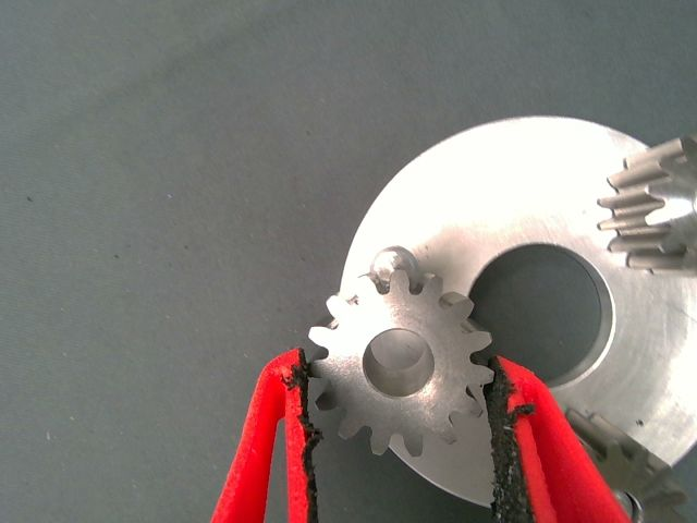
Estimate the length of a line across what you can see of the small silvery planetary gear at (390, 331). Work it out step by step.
Actual span: about 3.7 cm
Edges: (366, 276), (436, 434)
Span in pixels = sqrt((436 - 366)^2 + (434 - 276)^2) = 173 px
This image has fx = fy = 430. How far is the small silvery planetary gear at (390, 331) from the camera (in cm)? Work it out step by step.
Distance = focal length * actual span / span in pixels = 430 * 3.7 / 173 = 9.2 cm
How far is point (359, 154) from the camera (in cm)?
14.9
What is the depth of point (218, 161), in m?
0.15
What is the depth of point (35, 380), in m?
0.15
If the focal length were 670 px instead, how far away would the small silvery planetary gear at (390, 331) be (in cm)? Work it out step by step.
Distance = focal length * actual span / span in pixels = 670 * 3.7 / 173 = 14.3 cm
